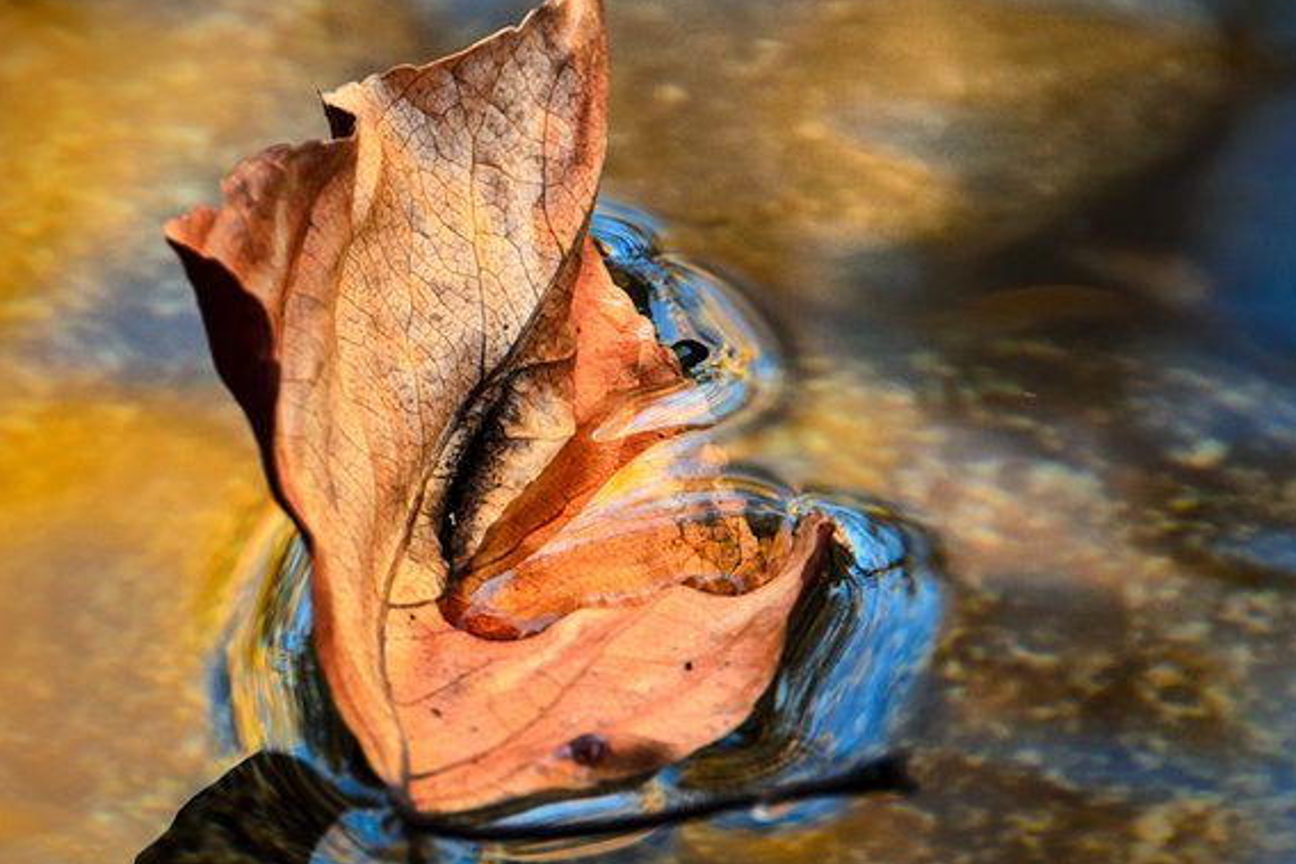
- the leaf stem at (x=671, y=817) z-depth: 33 centimetres
